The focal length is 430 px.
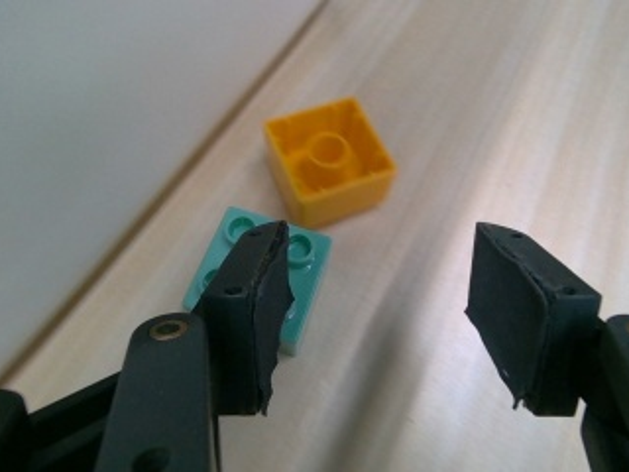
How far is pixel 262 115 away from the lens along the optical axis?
163 mm

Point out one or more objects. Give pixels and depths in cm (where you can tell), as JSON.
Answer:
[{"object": "flat teal brick", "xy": [305, 258]}, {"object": "orange brick", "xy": [331, 160], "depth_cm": 13.6}]

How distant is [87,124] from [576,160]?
0.165m

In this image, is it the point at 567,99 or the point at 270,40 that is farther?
the point at 567,99

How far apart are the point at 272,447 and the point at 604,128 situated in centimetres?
17.4

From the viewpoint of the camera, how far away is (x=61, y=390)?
12.0cm

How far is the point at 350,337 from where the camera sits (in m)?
0.128

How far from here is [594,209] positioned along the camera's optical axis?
0.150 meters

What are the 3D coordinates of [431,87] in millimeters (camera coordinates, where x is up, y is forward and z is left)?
(61, 173, -49)

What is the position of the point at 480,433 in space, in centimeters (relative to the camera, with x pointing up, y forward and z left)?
(-5.6, 11.7, -4.7)

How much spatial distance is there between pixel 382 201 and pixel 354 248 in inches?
0.82

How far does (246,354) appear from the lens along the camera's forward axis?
67mm

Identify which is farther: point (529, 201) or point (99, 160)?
point (529, 201)

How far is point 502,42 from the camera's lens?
0.187 meters

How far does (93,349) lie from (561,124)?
186mm

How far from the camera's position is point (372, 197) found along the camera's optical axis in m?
0.136

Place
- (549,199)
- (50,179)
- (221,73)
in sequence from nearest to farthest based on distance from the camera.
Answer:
(50,179)
(221,73)
(549,199)

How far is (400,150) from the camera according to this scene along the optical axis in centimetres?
15.9
